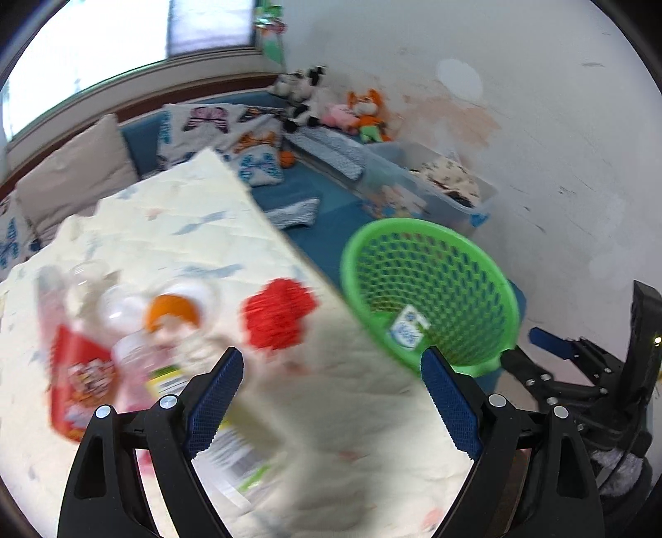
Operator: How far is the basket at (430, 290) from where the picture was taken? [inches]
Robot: Approximately 18.5in.
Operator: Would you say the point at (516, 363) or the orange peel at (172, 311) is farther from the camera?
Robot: The orange peel at (172, 311), by depth.
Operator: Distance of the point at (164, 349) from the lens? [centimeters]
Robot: It's about 17.0cm away.
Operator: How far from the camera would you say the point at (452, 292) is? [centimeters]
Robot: It's about 43.7cm away.
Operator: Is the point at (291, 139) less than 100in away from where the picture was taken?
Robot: yes
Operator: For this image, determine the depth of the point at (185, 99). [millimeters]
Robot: It's 943mm away.
